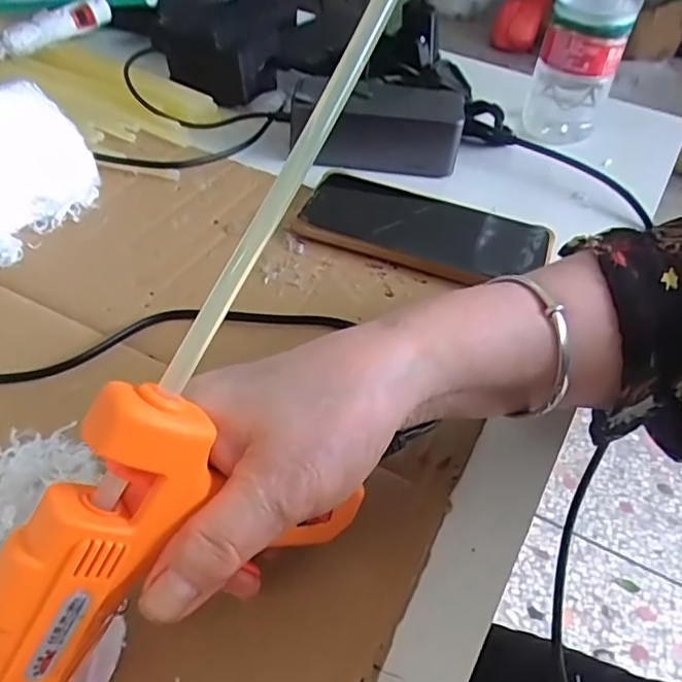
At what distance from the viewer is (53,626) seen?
179 mm

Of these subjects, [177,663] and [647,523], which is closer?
[177,663]

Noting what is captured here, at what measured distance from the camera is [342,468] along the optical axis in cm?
19.8

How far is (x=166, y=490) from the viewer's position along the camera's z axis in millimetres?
184

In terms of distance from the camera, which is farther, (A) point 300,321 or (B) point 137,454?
(A) point 300,321

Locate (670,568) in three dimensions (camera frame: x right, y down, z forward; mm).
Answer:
(598, 413, 1114)

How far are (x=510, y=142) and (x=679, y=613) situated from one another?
3.072 ft

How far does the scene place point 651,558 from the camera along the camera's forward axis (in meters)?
1.122

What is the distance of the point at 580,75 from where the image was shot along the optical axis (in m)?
0.517

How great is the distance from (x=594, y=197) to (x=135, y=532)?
1.391 ft

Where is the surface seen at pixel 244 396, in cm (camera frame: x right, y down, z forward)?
(-3.2, 1.8, 20.1)

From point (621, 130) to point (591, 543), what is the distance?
2.577ft

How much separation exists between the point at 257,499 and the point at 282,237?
0.249m

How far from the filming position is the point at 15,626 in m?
0.176

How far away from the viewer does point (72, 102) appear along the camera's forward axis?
0.517 metres

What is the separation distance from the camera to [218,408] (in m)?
0.200

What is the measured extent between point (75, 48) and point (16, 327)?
346 millimetres

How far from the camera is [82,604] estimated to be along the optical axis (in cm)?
18.1

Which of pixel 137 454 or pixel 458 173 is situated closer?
pixel 137 454

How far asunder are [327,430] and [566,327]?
11.5cm

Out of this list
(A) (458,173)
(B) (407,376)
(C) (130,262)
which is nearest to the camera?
(B) (407,376)

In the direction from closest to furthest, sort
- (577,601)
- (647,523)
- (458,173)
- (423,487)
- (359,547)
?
(359,547), (423,487), (458,173), (577,601), (647,523)

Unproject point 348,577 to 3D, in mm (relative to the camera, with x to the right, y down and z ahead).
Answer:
(3, 97, 251)
